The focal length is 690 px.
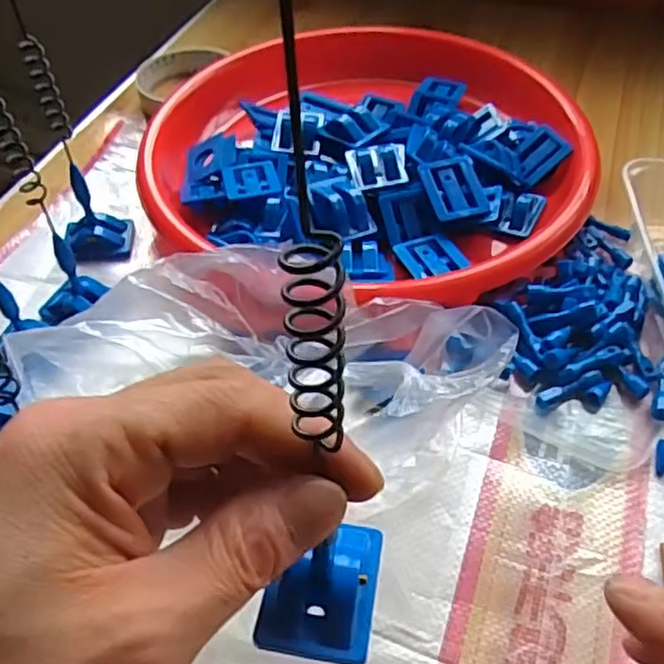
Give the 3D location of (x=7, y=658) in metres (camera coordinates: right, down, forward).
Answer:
(-0.060, 0.060, 0.127)

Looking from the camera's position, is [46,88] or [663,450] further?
[46,88]

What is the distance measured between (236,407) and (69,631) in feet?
0.188

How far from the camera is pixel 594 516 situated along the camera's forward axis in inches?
12.57

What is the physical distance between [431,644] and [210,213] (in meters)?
0.300

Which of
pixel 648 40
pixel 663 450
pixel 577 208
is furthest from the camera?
pixel 648 40

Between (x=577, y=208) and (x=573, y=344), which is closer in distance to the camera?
(x=573, y=344)

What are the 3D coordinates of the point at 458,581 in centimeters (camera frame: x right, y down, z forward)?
(5.5, 11.0, 30.2)

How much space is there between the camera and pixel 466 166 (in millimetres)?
443

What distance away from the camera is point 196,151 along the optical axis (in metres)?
0.498

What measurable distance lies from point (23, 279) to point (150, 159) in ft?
0.386

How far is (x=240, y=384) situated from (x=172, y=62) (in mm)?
509

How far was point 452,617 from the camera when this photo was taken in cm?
29.2

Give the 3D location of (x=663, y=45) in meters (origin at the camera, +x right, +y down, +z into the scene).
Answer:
(0.302, -0.261, 0.626)

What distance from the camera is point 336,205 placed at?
1.364ft

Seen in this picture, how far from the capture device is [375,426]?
324 mm

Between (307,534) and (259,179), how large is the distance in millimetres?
330

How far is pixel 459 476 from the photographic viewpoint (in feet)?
1.107

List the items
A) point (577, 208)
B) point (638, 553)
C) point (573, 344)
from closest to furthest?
point (638, 553) → point (573, 344) → point (577, 208)

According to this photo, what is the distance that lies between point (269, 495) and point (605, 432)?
243 mm

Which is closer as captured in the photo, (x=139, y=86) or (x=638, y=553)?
(x=638, y=553)

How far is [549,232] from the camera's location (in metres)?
0.404

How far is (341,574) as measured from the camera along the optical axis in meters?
0.206
